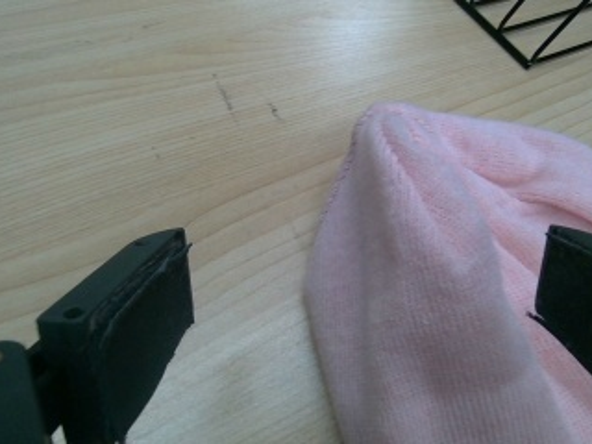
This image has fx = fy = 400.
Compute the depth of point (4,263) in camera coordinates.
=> About 16.9 centimeters from the camera.
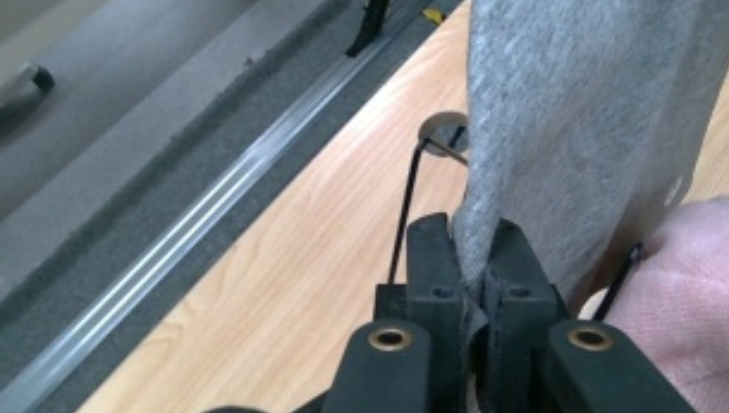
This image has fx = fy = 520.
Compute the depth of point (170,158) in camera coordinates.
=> About 134.2 centimeters from the camera.
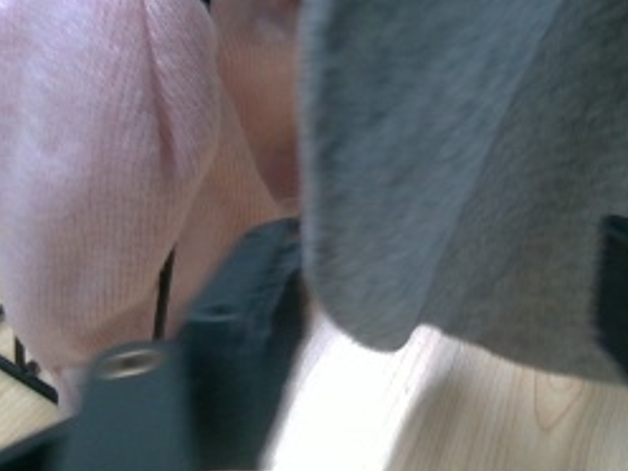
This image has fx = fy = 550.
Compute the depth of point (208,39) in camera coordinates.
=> About 12.3 centimeters from the camera.
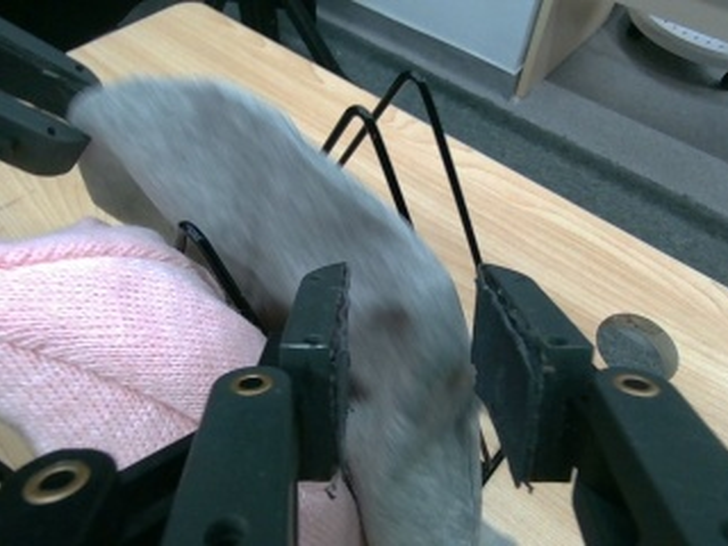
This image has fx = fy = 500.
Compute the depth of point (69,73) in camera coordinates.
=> About 17.5 centimeters from the camera.
